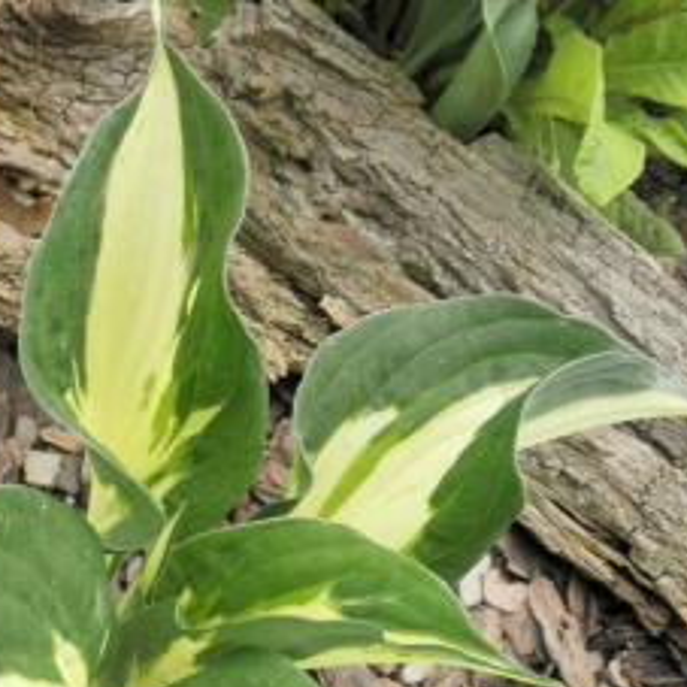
**How wide is the broad green leaf at <149, 316> from the gripper's point of view in cm? Digits only.**
5.9

**Where along the depth axis is the broad green leaf at <149, 316>, counting from the camera in cm? Digits only.**
59.0

